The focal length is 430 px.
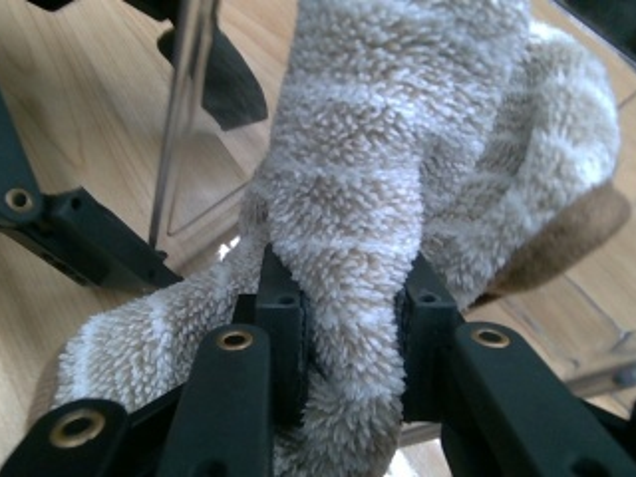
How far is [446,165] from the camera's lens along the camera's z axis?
0.294 ft

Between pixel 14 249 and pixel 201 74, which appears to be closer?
pixel 14 249

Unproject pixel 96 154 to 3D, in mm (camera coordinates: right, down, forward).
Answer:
(-80, -30, 152)

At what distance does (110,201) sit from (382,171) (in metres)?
0.104

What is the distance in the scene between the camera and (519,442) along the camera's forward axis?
0.049 metres

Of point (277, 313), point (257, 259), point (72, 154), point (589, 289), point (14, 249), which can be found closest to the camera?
point (277, 313)

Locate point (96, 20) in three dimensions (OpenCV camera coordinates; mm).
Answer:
(-98, -96, 185)

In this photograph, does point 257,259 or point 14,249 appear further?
point 14,249

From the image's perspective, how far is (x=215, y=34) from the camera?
15.0cm

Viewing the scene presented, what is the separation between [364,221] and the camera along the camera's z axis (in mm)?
82

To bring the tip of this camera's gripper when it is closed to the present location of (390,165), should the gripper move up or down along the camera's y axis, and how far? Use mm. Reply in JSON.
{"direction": "up", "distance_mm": 20}

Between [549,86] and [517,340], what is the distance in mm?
55

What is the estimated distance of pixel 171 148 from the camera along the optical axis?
0.545 ft

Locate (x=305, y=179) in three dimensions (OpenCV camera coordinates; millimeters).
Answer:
(-3, -12, 85)

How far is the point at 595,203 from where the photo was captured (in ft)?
0.301

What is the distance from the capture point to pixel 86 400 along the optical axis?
0.188 ft

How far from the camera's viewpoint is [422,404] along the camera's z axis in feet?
0.254

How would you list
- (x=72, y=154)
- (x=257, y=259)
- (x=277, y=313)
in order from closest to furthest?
(x=277, y=313), (x=257, y=259), (x=72, y=154)

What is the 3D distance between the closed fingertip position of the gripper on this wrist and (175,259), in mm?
61

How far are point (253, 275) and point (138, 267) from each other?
0.038 m

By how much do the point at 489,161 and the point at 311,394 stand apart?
0.062 metres

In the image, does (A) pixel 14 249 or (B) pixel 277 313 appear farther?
(A) pixel 14 249

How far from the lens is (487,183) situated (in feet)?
0.315

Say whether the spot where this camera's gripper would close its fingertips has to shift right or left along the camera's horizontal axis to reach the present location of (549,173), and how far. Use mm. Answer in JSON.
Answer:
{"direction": "right", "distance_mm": 43}

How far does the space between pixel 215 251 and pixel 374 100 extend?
0.293 feet

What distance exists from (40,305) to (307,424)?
0.298 ft

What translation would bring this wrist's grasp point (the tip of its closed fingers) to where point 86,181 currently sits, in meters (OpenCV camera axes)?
(-0.084, -0.026, 0.033)
